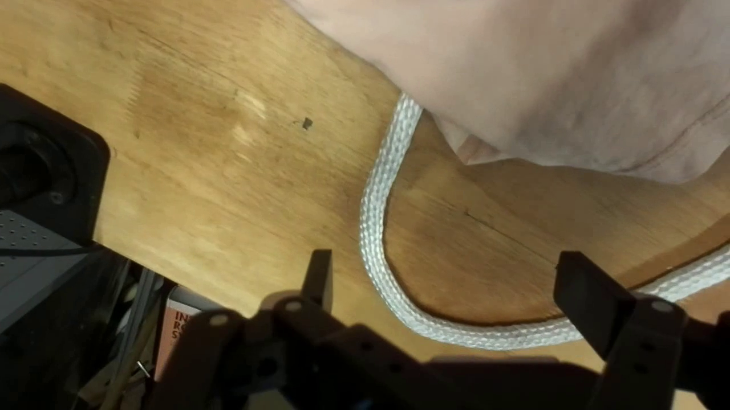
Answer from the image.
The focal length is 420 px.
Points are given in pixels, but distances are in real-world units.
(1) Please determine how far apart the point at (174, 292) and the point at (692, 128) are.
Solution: About 80.7 cm, straight-line.
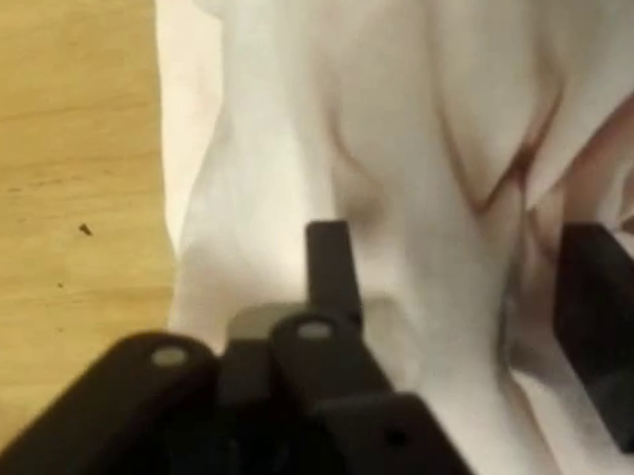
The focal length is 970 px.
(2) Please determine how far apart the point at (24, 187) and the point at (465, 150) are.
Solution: About 17.8 cm, straight-line.
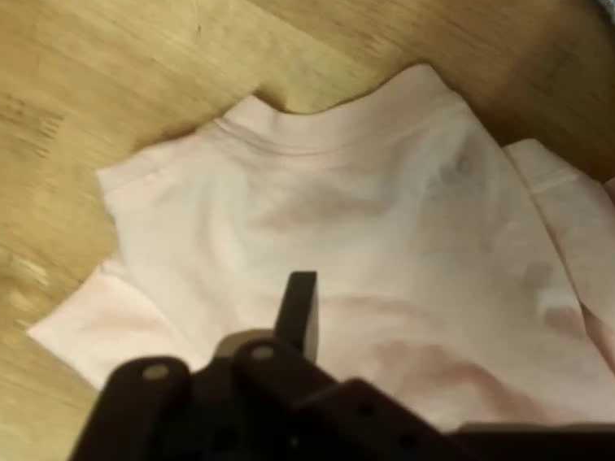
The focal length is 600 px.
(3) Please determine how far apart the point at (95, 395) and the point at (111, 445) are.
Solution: About 24.5 cm, straight-line.
